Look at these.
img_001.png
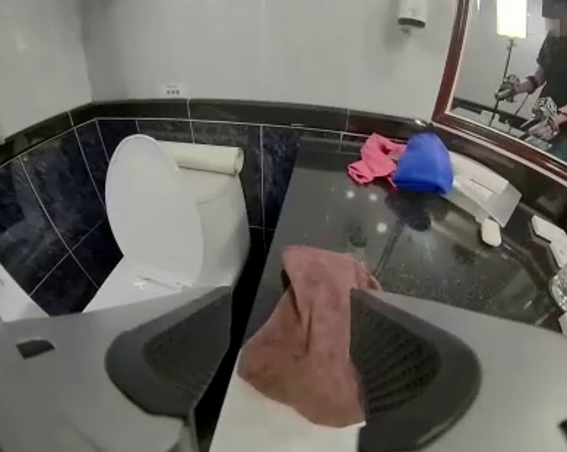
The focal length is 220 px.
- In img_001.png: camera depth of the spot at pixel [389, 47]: 14.9 in
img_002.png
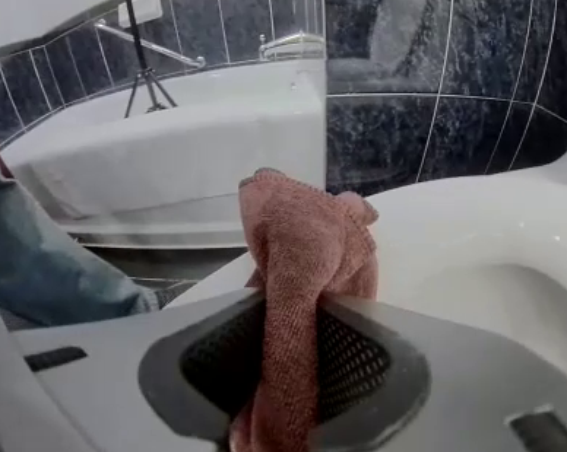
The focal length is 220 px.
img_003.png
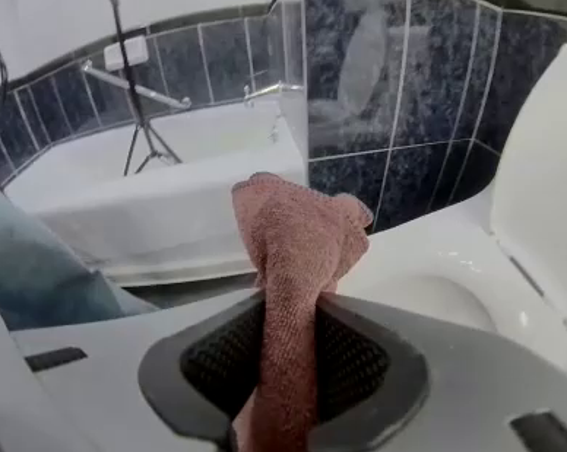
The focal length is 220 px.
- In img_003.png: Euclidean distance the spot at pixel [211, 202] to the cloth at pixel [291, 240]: 20.7 in
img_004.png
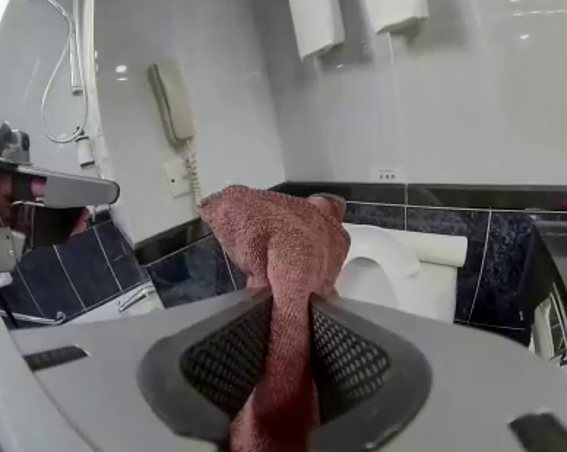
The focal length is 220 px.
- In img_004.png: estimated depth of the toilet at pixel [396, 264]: 17.6 in
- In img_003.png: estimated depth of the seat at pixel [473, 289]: 11.4 in
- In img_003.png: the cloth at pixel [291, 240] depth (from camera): 4.1 in
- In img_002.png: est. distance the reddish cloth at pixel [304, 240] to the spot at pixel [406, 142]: 16.7 in
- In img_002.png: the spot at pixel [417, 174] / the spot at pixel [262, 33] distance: 35.5 in
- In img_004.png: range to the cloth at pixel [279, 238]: 4.4 in
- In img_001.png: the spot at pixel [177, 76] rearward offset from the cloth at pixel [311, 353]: 13.5 in
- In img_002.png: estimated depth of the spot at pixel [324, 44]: 10.5 in
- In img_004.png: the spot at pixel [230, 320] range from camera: 3.2 in
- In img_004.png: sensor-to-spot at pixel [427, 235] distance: 21.5 in
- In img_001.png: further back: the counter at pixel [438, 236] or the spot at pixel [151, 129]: the spot at pixel [151, 129]
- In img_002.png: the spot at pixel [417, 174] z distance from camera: 18.3 in
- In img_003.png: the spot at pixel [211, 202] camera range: 23.0 in
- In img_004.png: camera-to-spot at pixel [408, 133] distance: 19.4 in
